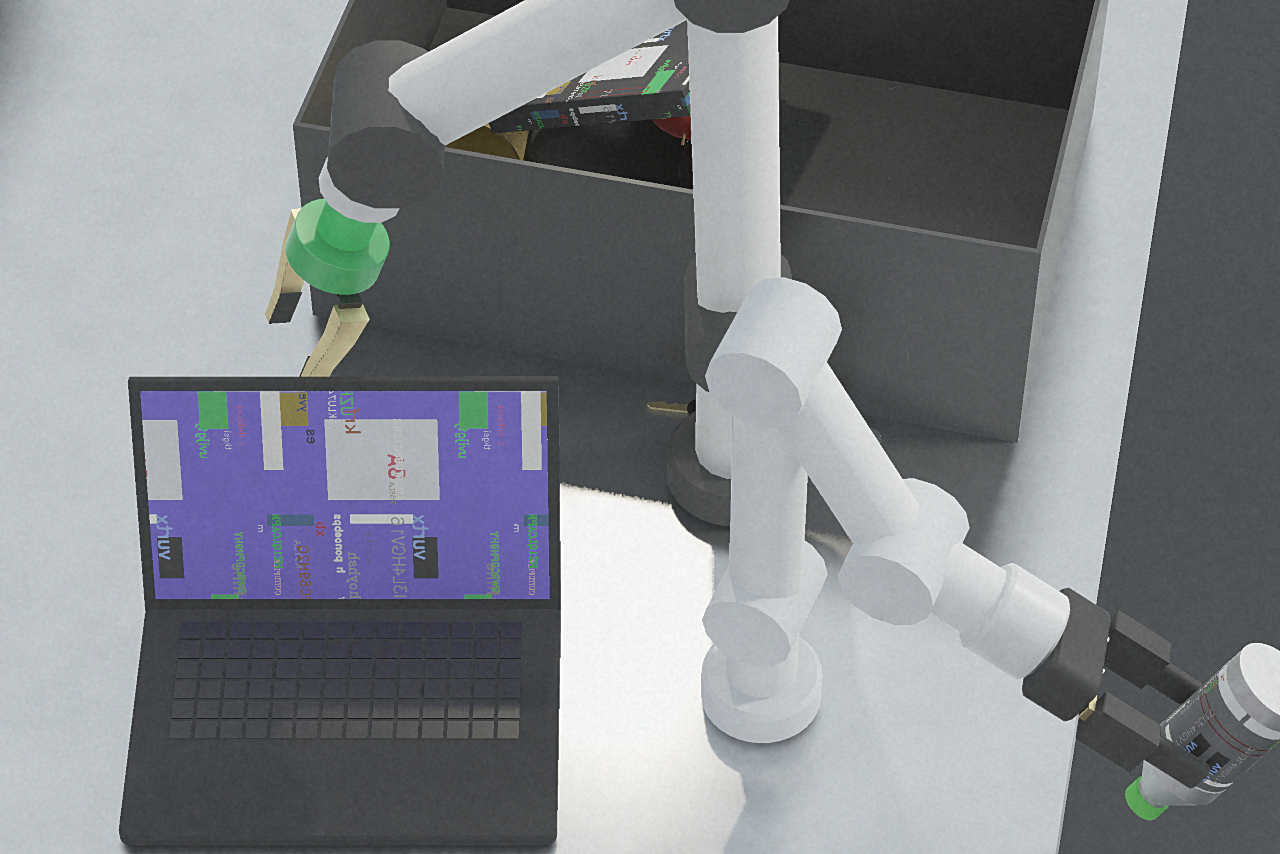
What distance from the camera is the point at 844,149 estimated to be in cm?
301.8

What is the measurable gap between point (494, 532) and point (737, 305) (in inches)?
10.23

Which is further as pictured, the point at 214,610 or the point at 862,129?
the point at 862,129

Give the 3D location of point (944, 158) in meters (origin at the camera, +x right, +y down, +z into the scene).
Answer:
(0.267, -0.235, 3.011)

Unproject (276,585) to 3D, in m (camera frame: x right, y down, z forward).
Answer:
(-0.281, 0.123, 2.658)

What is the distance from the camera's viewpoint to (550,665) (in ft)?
8.633

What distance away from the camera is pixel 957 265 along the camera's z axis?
8.735ft

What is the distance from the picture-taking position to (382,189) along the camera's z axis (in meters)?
2.473

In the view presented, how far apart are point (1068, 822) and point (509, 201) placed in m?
0.977

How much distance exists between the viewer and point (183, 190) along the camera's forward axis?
9.809 ft

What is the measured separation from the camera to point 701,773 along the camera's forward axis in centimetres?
257.9

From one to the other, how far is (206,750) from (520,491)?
0.307 meters

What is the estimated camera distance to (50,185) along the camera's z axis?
2.994 metres

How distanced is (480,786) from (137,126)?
792 millimetres

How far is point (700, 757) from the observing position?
2.589 metres

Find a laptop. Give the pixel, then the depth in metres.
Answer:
[346,611], 2.666 metres

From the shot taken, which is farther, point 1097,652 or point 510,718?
point 510,718

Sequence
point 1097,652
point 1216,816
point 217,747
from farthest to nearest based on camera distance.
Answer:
point 1216,816 > point 217,747 > point 1097,652
